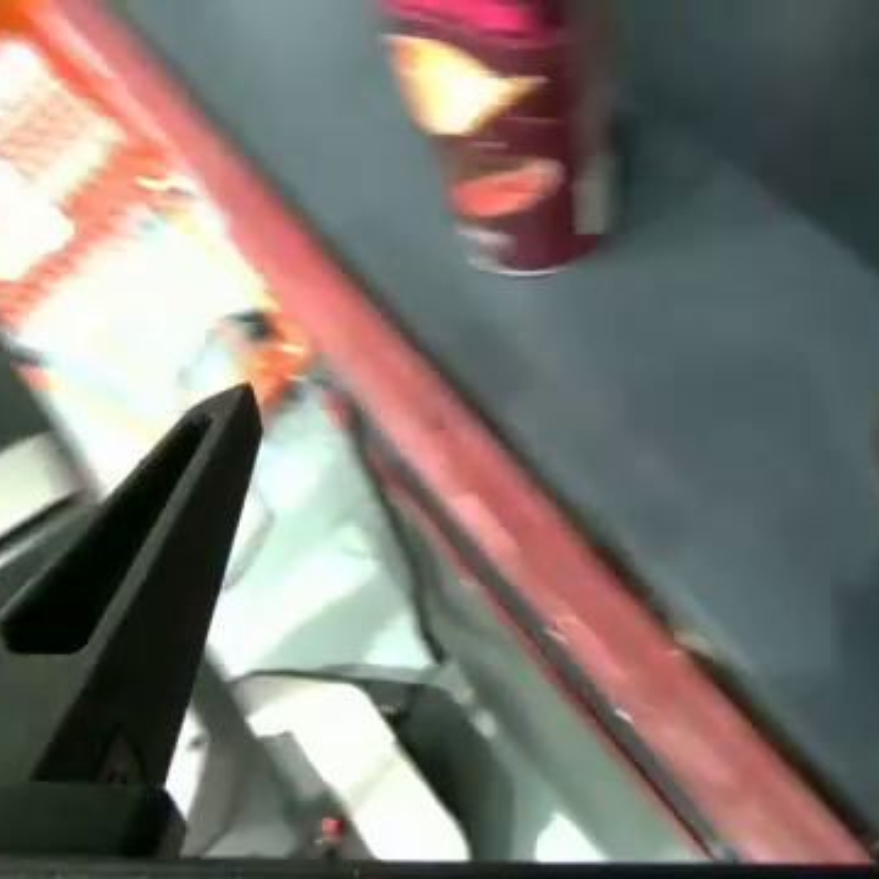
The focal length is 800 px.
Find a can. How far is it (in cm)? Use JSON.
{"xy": [499, 74], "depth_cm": 23.4}
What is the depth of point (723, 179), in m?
0.331
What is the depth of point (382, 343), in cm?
32.8
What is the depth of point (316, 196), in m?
0.360
